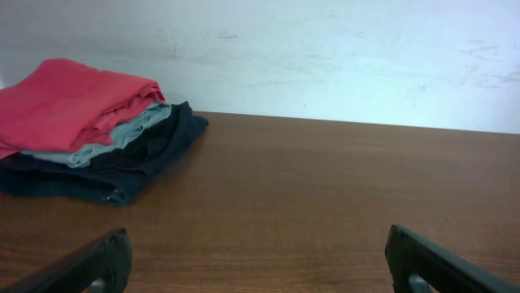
| the navy garment at x=109, y=182 offset from the fingertips along pointing direction | 8.0 inches |
| the navy garment at x=109, y=182 offset left or right of the jaws | left: 7.4 inches |
